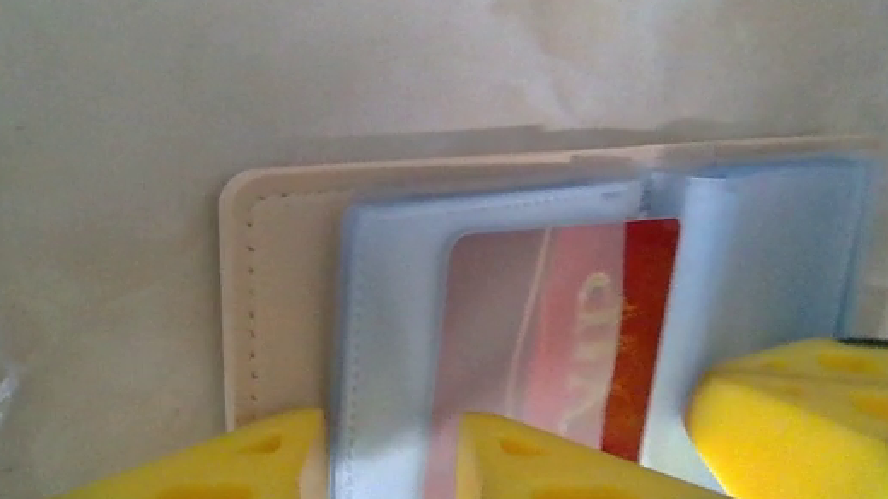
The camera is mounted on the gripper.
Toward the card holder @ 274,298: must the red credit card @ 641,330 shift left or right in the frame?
Left.

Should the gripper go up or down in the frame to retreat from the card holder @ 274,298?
Down.

